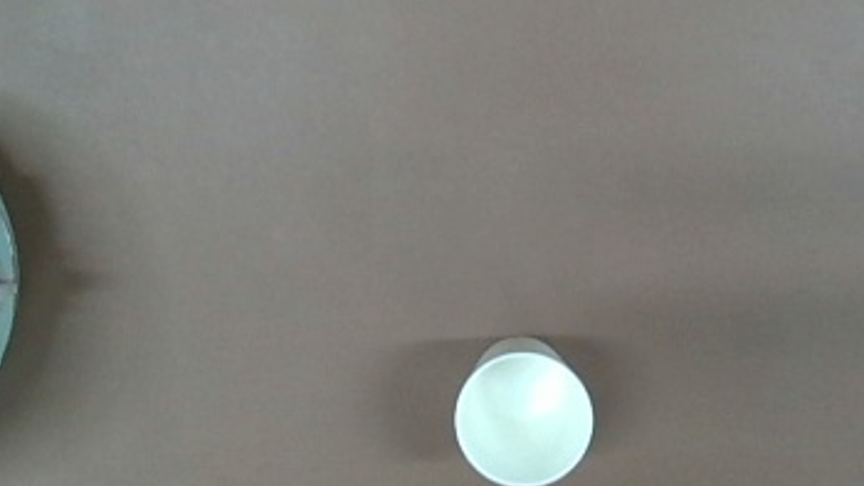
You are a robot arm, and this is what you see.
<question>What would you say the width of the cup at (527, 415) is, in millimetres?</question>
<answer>roughly 76 mm</answer>
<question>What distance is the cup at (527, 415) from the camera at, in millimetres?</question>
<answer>I'd estimate 543 mm.</answer>
